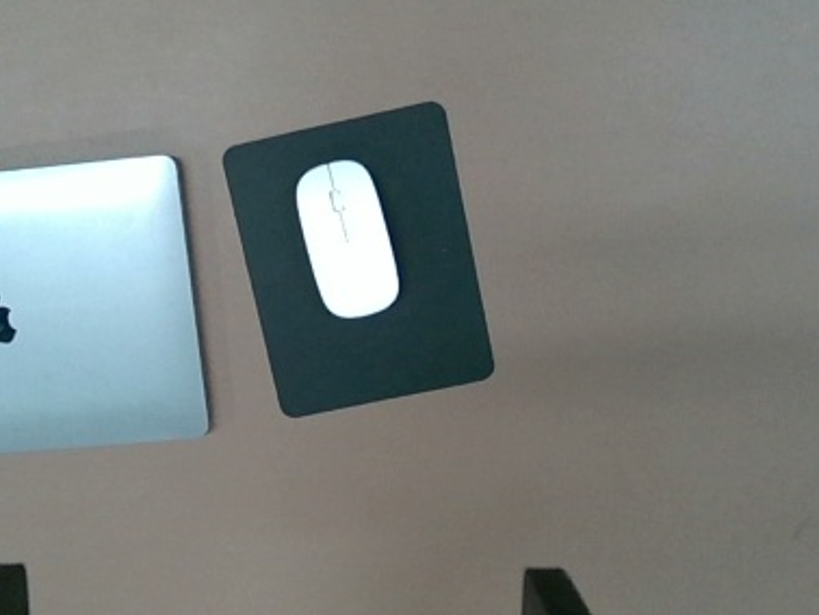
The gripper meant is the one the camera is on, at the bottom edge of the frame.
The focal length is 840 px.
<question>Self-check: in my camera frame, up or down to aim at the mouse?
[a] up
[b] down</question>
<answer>a</answer>
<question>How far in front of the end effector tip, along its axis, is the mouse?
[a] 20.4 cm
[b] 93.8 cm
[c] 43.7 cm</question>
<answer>c</answer>
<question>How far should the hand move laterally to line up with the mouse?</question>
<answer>right: 1.6 cm</answer>
